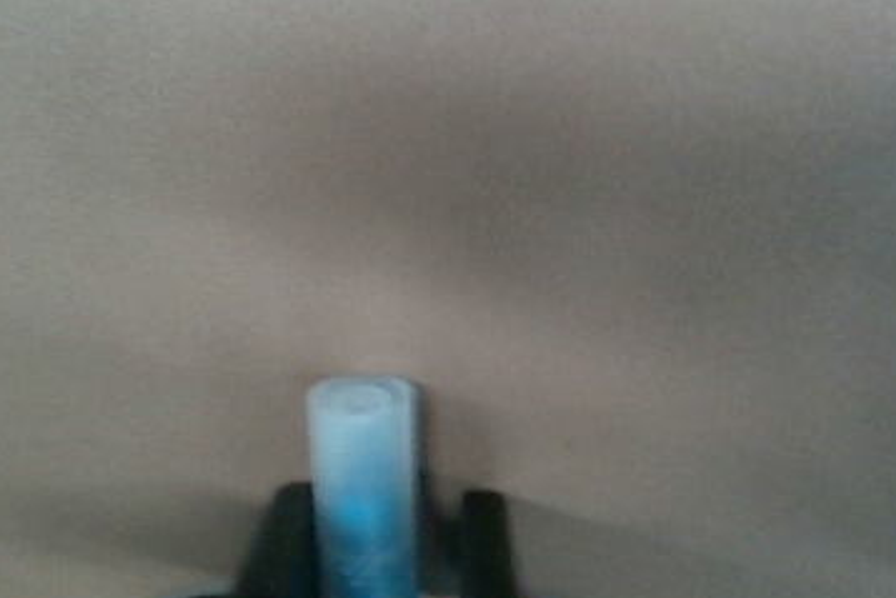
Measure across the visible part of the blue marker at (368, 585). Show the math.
Actual span ≈ 1.4 cm
Opposite edges: (322, 586), (415, 584)
Apparent span = √((415 - 322)² + (586 - 584)²) = 93 px
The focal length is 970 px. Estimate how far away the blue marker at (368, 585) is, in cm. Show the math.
Depth = focal length · actual span / apparent span = 970 · 1.4 / 93 = 14.6 cm
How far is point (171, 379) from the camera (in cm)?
15.1
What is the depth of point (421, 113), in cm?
13.8
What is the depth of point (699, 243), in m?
0.142
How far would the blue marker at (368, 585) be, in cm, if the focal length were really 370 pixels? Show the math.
Depth = focal length · actual span / apparent span = 370 · 1.4 / 93 = 5.6 cm
